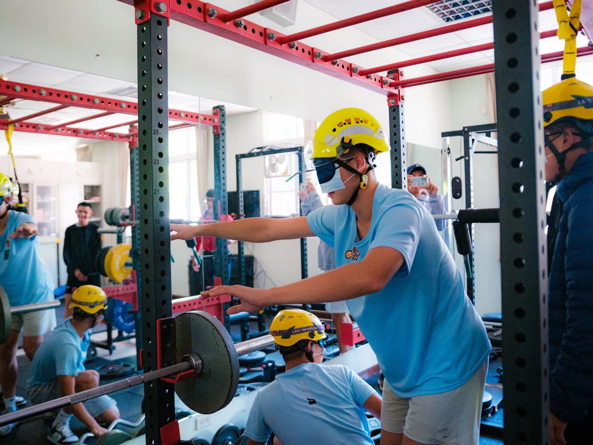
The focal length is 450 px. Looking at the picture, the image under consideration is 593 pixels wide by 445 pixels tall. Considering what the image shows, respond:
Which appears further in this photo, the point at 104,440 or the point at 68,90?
the point at 68,90

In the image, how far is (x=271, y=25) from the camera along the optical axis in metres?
3.88

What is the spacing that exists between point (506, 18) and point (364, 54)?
173 inches

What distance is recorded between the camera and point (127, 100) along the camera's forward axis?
11.0ft

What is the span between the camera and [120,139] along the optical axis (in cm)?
406

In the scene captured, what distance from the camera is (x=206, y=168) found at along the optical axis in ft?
12.0

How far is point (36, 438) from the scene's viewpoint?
3.14 meters

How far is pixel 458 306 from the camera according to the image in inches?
52.8

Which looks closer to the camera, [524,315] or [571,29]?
[524,315]

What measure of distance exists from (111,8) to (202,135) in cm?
114

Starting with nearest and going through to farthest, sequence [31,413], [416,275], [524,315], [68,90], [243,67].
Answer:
1. [524,315]
2. [31,413]
3. [416,275]
4. [68,90]
5. [243,67]

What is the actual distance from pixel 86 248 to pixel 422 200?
3.48 metres

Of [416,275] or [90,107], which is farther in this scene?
[90,107]

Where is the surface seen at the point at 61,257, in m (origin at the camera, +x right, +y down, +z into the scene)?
(-2.52, 0.38, 4.80)

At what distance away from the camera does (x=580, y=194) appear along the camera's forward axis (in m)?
1.07

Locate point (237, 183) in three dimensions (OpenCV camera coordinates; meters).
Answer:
(-0.58, -0.38, 4.40)

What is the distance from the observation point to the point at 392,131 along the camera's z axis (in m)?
2.64

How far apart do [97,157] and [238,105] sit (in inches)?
57.2

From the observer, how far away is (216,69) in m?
3.44

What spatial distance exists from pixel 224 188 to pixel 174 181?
42cm

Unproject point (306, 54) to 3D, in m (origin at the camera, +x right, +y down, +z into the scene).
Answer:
(0.05, -0.82, 2.21)

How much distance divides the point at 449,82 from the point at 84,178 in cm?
546

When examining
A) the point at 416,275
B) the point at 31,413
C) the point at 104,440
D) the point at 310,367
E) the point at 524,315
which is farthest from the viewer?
the point at 104,440
